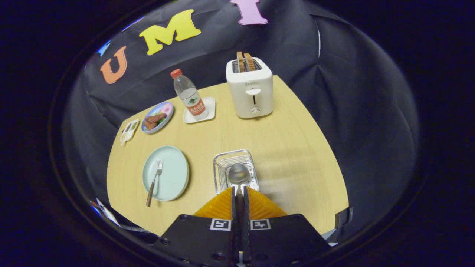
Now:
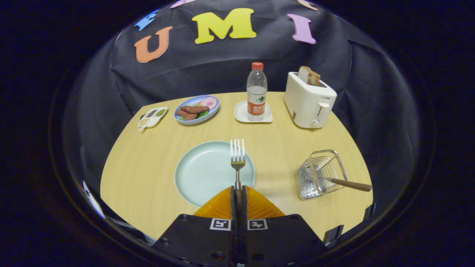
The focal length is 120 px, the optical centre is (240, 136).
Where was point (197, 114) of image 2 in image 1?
[156, 122]
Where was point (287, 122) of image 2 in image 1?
[231, 114]
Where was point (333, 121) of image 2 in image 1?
[289, 103]
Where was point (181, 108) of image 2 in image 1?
[146, 119]
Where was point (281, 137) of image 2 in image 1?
[221, 133]
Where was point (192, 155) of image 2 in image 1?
[152, 159]
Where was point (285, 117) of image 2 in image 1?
[231, 109]
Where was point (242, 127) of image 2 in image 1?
[189, 127]
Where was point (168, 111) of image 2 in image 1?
[139, 123]
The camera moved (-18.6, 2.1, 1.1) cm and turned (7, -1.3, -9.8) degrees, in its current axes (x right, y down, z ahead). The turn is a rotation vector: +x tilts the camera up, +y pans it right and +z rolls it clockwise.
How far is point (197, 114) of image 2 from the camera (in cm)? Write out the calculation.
Same point in image 1: (156, 122)
Lens distortion: too large to triangulate
Depth by eye ≈ 45.2 cm
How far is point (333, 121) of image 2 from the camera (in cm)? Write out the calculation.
Same point in image 1: (289, 103)
Lens distortion: too large to triangulate
Depth by eye ≈ 40.5 cm
